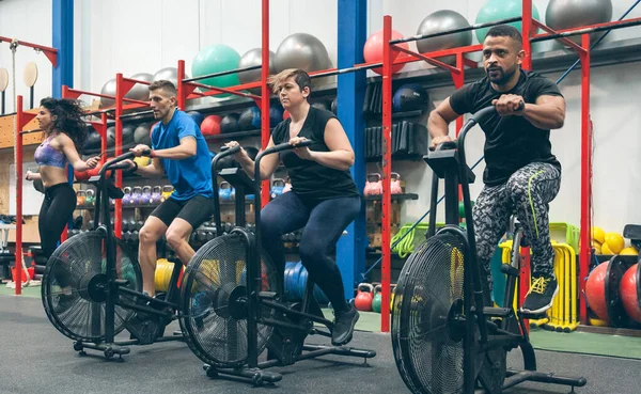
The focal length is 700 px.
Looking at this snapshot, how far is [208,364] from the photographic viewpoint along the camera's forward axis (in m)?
3.17

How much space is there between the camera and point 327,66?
729 cm

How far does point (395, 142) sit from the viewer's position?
22.6 ft

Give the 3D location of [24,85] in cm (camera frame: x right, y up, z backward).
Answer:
(-505, 189, -1196)

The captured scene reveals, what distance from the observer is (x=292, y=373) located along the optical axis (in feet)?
10.9

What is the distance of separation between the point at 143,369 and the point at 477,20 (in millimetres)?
4286

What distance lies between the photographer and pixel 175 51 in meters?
9.71

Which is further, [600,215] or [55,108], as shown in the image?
[600,215]

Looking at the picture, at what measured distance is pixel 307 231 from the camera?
10.6 ft

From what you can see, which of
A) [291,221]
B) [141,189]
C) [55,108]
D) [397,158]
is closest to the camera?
[291,221]

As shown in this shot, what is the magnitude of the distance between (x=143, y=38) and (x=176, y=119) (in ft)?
21.6

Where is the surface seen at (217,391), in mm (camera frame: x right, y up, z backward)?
(-426, -804, -2900)

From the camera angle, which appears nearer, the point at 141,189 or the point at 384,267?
the point at 384,267

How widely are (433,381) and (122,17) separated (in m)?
9.38

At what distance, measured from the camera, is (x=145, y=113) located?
7.54m

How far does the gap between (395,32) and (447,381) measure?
5.10 meters

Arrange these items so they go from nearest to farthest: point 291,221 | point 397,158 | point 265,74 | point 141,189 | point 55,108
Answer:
point 291,221, point 55,108, point 265,74, point 397,158, point 141,189

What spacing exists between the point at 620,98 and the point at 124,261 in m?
4.43

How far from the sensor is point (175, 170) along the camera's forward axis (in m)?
3.99

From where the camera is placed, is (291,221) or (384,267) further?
(384,267)

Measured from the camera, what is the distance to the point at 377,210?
7246mm

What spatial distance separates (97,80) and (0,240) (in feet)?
9.07

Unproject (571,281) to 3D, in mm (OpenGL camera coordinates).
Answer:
(1862, -627, -5215)
